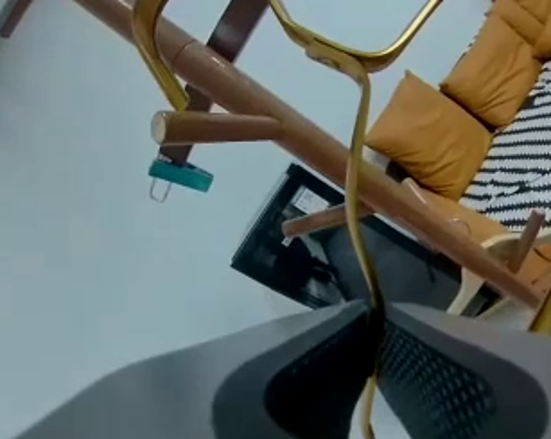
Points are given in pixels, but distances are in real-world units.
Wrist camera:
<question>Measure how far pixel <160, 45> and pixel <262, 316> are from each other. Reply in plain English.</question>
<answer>1314 mm or so.</answer>
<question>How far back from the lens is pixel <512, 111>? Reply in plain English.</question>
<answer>Roughly 793 mm from the viewpoint.</answer>
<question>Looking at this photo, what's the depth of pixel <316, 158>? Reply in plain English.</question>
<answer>Looks like 207 mm.</answer>
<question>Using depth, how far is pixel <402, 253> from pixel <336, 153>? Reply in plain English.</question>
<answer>Roughly 800 mm.</answer>
